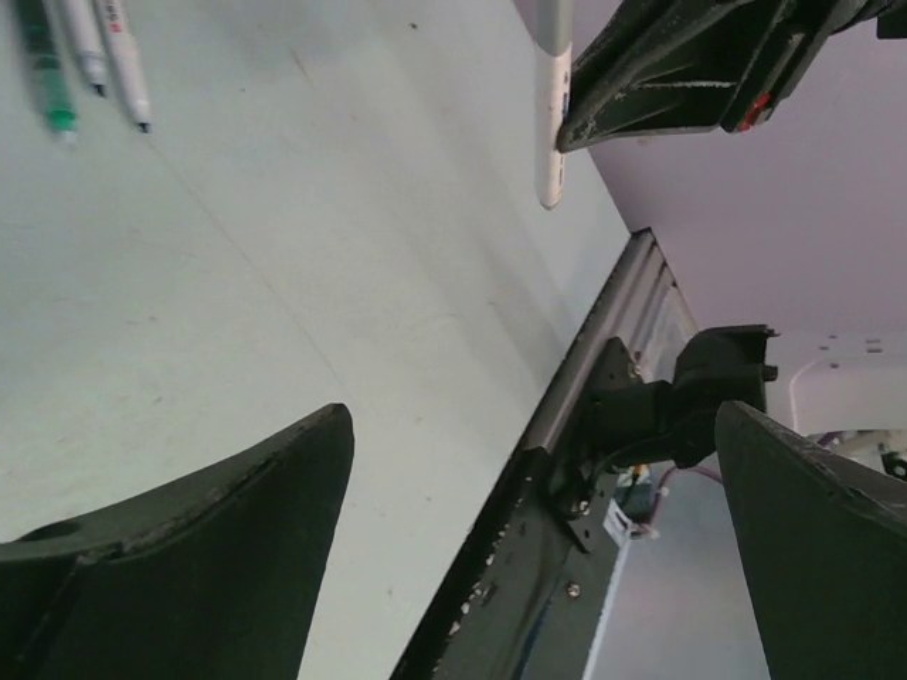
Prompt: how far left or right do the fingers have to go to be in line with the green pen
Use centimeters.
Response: left: 18.5 centimetres

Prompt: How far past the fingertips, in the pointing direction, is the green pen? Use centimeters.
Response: ~14.5 centimetres

